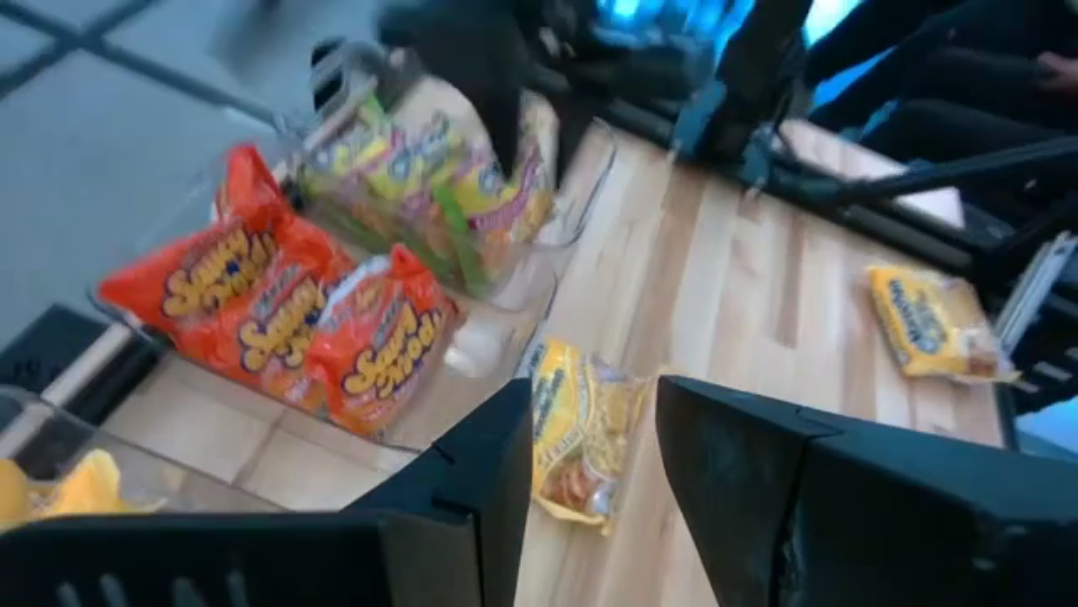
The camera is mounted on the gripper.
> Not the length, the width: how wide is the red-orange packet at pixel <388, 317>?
4.3 inches
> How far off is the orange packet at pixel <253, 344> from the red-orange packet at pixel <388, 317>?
3.5 inches
